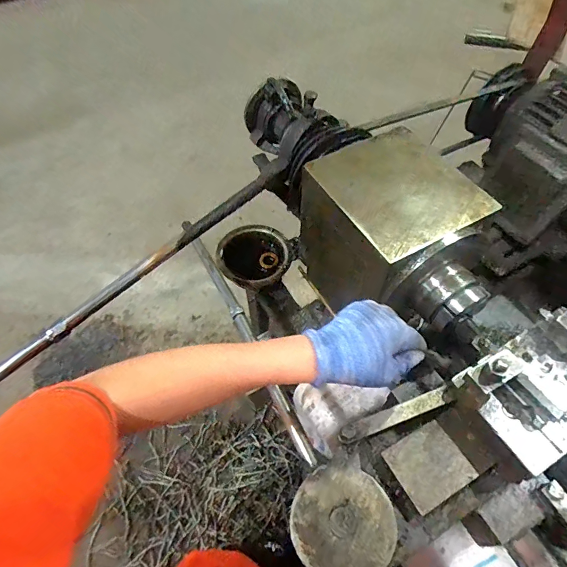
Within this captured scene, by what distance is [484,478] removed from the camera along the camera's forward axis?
42.2 cm

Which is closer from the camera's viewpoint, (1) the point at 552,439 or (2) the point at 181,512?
(1) the point at 552,439

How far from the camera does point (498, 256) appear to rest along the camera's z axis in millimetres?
673

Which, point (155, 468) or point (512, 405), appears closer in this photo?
point (512, 405)

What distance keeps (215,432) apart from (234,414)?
0.270ft

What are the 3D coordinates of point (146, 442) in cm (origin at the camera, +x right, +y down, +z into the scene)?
(-44.1, 51.3, 127.6)

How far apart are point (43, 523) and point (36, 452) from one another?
0.048 meters

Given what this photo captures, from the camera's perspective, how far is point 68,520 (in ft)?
0.762

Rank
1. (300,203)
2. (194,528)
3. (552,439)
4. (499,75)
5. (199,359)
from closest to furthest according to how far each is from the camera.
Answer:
(199,359) → (552,439) → (300,203) → (499,75) → (194,528)

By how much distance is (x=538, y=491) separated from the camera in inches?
16.39

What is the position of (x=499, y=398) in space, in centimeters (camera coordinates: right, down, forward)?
(22.6, 12.0, 41.4)

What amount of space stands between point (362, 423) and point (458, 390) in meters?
0.118

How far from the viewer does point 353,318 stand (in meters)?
0.378

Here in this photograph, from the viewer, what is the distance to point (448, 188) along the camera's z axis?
1.478 feet

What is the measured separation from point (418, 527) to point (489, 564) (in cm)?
15.7

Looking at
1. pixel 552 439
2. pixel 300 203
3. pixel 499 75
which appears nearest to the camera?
pixel 552 439

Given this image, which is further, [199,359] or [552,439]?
[552,439]

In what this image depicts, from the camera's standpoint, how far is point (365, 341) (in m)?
0.356

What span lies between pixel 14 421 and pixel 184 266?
1.388 metres

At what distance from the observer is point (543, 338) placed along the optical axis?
44.7cm

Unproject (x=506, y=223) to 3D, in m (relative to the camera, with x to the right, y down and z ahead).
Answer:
(0.341, -0.092, 0.606)

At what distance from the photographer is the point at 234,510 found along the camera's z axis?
111.4cm

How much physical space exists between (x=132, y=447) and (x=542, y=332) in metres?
1.221
